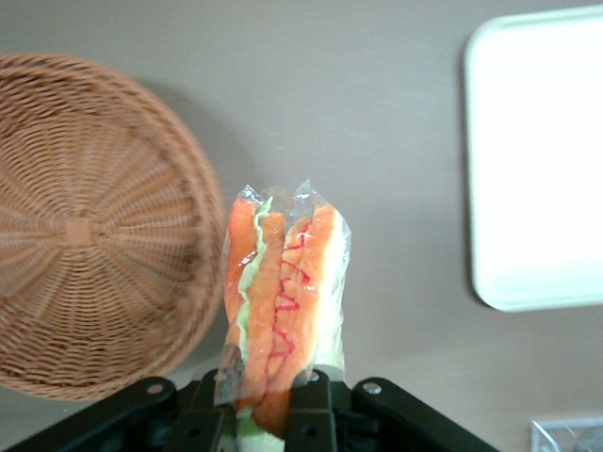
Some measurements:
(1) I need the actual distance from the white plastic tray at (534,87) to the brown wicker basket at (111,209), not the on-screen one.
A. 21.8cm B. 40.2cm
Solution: B
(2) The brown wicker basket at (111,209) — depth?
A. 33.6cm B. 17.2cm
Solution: A
